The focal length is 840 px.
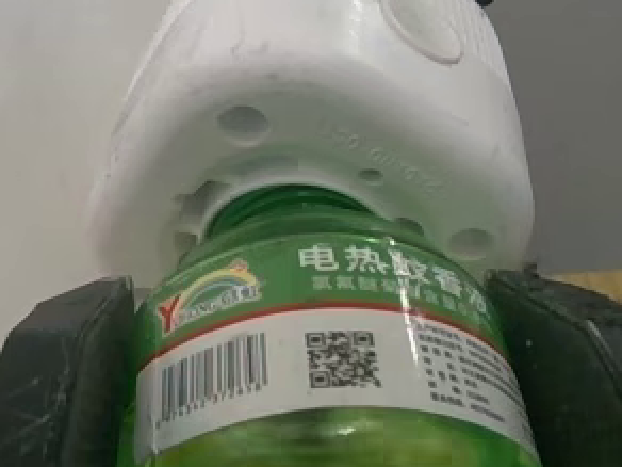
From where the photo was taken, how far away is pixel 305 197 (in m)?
0.09

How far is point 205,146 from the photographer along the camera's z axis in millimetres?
92

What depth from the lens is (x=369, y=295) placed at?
0.08 meters

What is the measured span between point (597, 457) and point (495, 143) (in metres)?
0.04

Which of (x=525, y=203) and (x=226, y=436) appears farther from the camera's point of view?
(x=525, y=203)

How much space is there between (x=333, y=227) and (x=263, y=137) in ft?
0.05

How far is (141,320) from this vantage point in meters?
0.09

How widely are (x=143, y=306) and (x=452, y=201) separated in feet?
0.12

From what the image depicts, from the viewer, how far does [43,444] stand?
0.206 feet

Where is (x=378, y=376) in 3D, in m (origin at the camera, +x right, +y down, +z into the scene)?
(0.005, 0.012, 0.071)

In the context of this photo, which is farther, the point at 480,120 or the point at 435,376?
the point at 480,120

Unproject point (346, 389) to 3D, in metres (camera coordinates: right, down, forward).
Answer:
(0.003, 0.013, 0.069)

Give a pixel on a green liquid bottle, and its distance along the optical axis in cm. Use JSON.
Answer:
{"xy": [333, 406], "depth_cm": 6.8}

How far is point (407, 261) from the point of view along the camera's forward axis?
8.0cm

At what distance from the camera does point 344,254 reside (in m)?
0.08

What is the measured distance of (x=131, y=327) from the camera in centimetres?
8.6

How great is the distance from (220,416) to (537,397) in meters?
0.03
